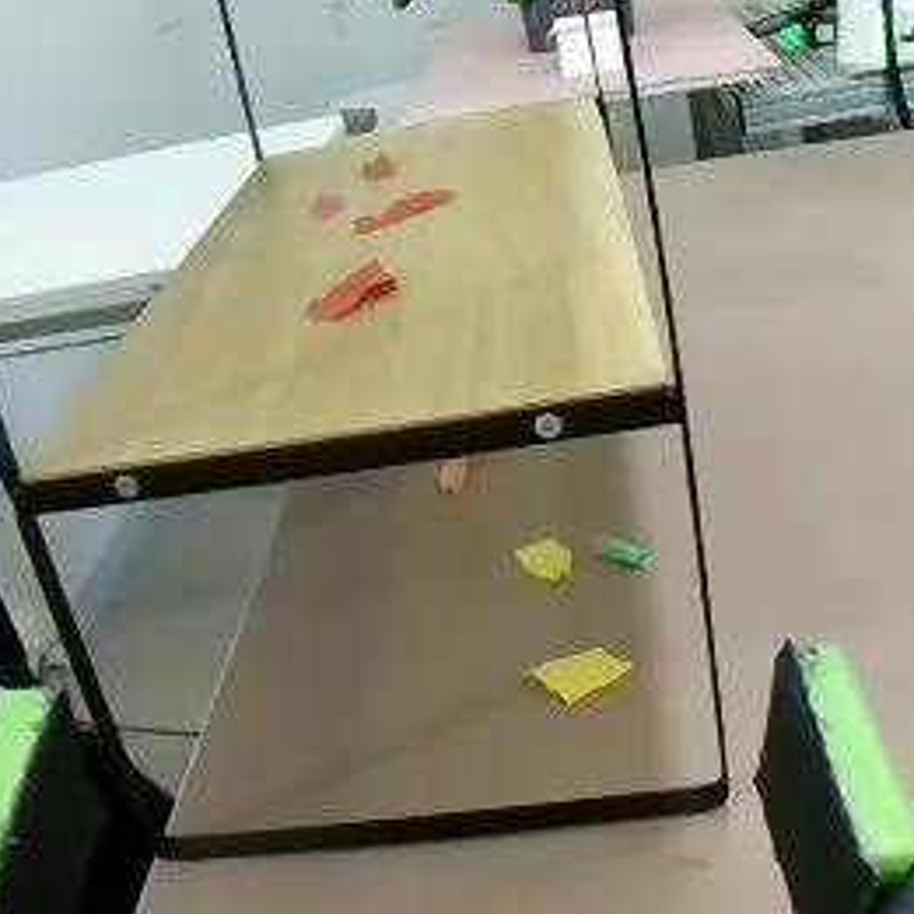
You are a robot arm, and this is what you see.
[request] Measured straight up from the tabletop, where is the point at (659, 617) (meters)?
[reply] 0.000
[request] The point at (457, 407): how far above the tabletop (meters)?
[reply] 0.162
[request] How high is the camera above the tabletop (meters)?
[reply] 0.312
